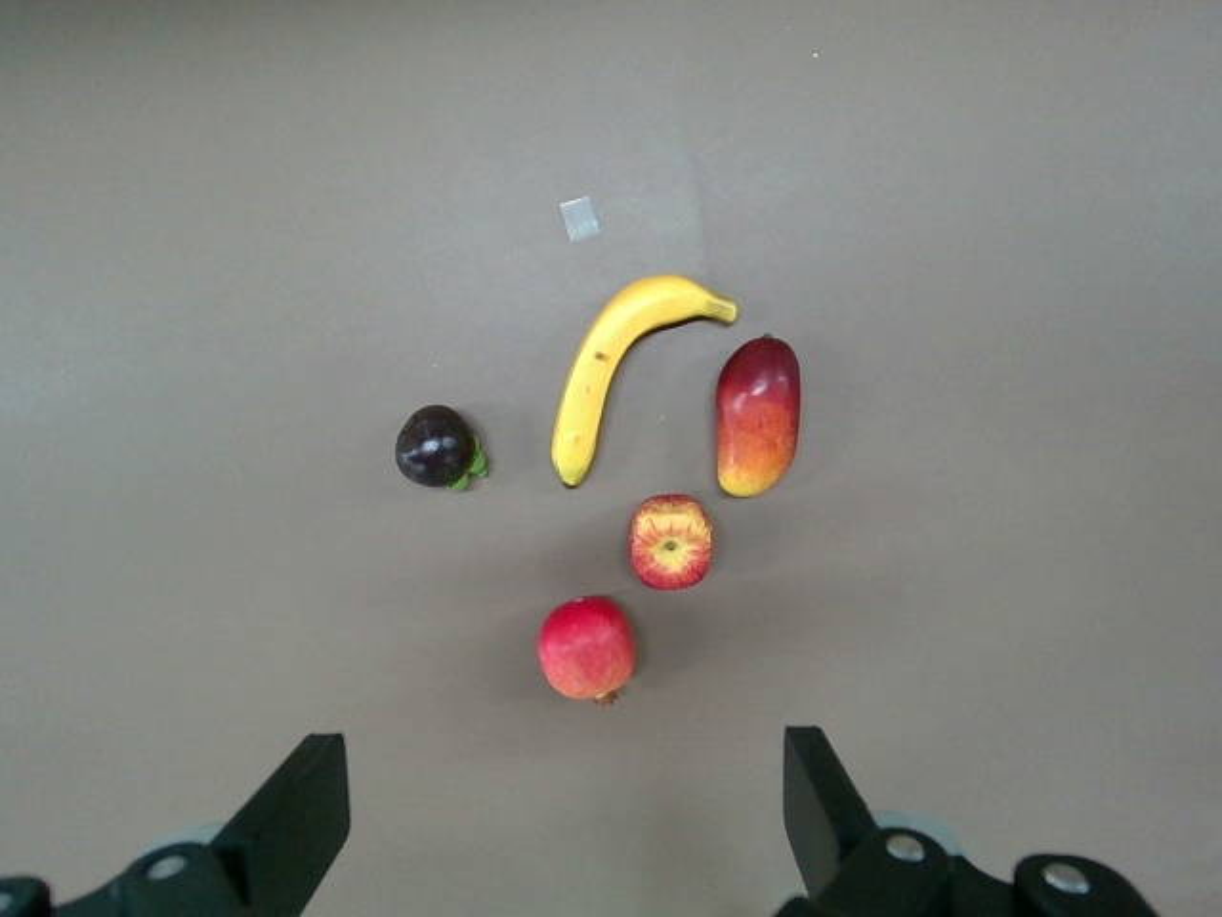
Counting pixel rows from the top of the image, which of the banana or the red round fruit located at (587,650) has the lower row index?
The banana.
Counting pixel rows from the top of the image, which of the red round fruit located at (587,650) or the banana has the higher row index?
The red round fruit.
